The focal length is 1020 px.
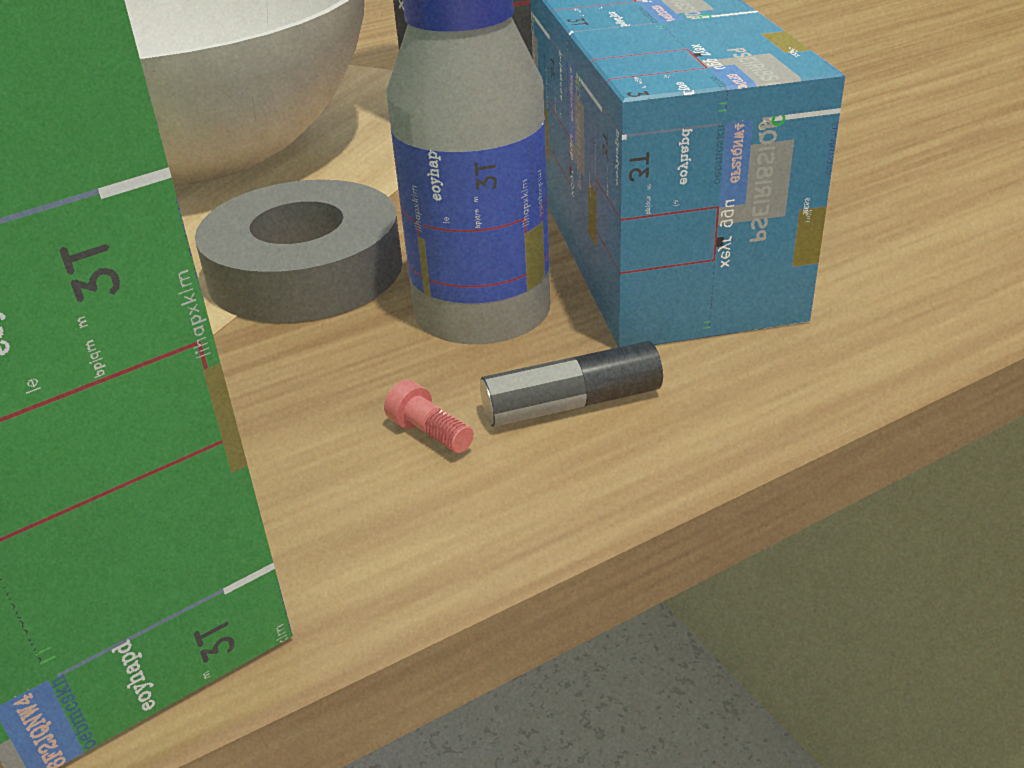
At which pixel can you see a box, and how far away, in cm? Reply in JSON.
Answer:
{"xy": [686, 161], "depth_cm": 27.8}

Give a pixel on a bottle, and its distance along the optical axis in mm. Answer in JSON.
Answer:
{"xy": [471, 171], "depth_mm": 283}

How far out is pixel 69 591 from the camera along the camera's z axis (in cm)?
18.3

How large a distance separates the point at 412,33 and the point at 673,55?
7.4 cm

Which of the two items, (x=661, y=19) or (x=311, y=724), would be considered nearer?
(x=311, y=724)

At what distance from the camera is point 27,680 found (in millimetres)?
186

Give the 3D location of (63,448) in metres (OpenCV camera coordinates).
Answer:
(-0.075, 0.011, 0.170)

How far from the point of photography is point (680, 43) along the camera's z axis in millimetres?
298

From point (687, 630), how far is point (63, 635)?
123.8 centimetres

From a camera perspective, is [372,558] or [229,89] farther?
[229,89]

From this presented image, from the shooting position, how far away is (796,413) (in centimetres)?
28.1

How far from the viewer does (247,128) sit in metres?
0.388

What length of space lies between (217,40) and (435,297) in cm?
25.8

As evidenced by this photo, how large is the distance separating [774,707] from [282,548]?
1.102 meters

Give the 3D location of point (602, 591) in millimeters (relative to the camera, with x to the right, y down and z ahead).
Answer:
(22, 51, 248)

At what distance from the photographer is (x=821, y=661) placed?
1.105 meters

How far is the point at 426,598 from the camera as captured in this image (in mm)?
233

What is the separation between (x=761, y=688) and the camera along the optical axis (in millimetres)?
1237

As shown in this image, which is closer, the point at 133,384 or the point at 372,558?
the point at 133,384
